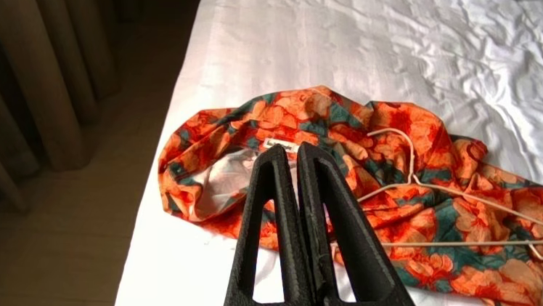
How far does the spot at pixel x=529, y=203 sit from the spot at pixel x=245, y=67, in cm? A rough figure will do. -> approx. 54 cm
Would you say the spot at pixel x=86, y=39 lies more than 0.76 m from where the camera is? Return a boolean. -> true
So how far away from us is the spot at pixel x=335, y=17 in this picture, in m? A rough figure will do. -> approx. 1.04 m
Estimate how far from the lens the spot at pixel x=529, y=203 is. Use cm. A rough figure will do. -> approx. 69 cm
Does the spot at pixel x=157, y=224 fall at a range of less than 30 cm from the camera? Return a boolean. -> false
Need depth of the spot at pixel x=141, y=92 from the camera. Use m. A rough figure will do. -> approx. 1.80 m
